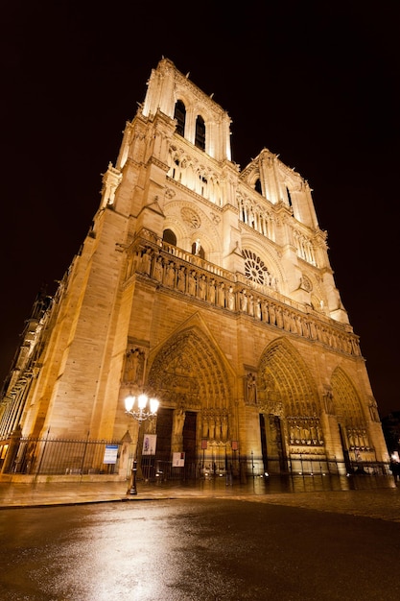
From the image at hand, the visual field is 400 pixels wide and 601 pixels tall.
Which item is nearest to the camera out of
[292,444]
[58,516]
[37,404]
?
[58,516]

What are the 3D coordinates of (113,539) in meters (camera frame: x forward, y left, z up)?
(3.48, 0.99, -2.75)

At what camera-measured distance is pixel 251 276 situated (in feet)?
66.1

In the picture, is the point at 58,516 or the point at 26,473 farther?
the point at 26,473

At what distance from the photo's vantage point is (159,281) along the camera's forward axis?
12.8 metres

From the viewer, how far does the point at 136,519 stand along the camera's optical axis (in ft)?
14.9

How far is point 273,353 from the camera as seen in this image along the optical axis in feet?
55.2

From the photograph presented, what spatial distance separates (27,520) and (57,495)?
8.30 feet

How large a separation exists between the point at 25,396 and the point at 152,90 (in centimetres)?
2206

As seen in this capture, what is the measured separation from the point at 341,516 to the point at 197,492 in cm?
433

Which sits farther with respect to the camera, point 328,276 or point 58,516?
point 328,276

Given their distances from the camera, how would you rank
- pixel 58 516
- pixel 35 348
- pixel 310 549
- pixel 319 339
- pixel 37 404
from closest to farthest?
pixel 310 549
pixel 58 516
pixel 37 404
pixel 319 339
pixel 35 348

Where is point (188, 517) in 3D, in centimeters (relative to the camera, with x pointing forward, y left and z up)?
(477, 18, -343)

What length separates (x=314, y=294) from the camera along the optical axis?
2366 centimetres

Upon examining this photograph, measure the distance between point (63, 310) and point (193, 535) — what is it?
13.3m

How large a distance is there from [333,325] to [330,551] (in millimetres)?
19377

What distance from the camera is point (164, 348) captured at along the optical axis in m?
12.3

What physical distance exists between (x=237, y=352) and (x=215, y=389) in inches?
79.7

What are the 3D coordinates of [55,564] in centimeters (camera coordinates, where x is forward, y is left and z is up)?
(268, 129, -234)

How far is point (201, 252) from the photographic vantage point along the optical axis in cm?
1866

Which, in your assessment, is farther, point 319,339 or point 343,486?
point 319,339

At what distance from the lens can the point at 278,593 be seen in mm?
2191

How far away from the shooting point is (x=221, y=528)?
4.10 meters
